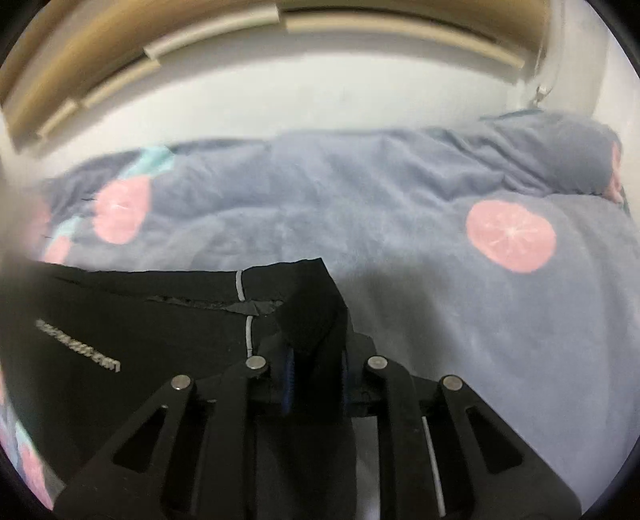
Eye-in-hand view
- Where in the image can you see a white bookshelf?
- not in frame
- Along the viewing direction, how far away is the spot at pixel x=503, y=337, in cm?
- 19.0 cm
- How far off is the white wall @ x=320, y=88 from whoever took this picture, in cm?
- 34.4 cm
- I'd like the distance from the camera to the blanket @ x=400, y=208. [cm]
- 29.9 cm
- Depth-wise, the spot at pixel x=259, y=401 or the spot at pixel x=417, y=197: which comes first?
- the spot at pixel x=259, y=401
